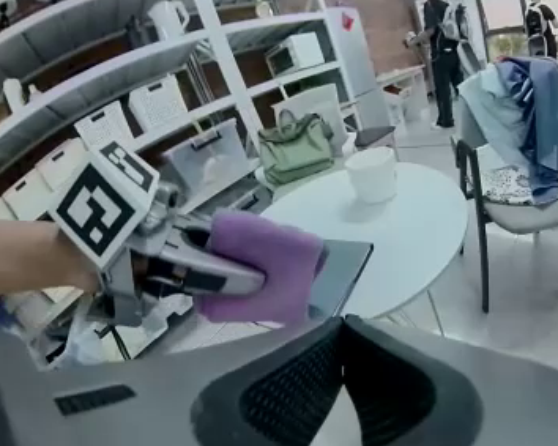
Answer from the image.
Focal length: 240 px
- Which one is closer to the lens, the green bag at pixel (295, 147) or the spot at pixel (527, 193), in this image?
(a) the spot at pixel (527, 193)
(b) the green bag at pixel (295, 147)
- a
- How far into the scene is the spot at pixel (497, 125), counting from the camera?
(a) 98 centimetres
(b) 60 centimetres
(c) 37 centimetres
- b
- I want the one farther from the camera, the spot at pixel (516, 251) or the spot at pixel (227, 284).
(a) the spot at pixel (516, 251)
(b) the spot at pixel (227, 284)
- a
